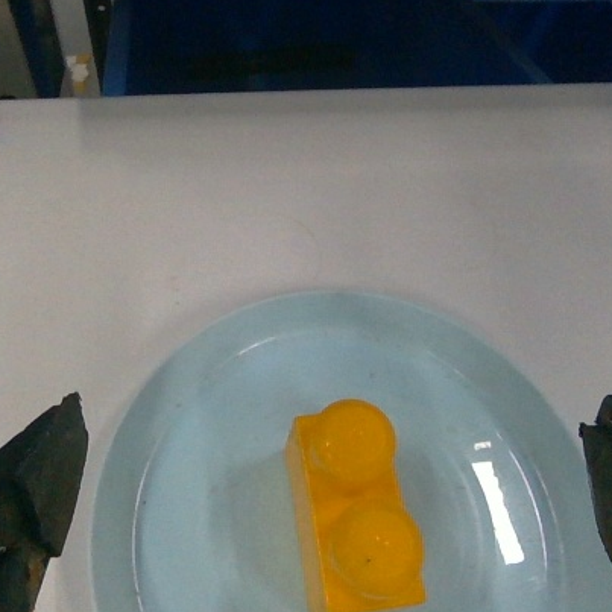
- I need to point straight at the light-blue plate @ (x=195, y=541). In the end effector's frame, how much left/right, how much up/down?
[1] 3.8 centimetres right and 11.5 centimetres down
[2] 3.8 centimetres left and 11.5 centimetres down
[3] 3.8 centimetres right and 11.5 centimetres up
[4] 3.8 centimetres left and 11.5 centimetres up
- 2
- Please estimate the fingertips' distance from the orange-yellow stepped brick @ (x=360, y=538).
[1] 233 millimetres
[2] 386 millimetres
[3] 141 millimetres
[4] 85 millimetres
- 4
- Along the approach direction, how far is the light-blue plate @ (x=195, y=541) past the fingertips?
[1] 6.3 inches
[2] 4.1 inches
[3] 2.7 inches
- 3
